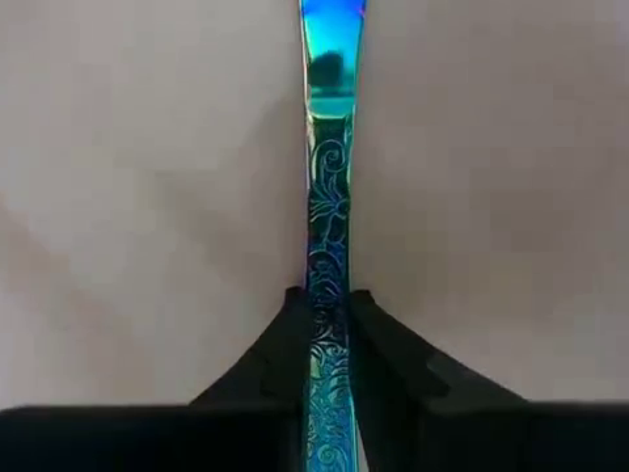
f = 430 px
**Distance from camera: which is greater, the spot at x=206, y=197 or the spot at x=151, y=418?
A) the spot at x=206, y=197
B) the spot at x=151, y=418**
A

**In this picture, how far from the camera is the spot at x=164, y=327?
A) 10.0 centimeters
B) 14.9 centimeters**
A

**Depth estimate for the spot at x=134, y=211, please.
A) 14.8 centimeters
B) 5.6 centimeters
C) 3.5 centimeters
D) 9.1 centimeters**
D

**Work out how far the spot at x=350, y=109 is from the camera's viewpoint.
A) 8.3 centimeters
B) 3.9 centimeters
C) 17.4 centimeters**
A

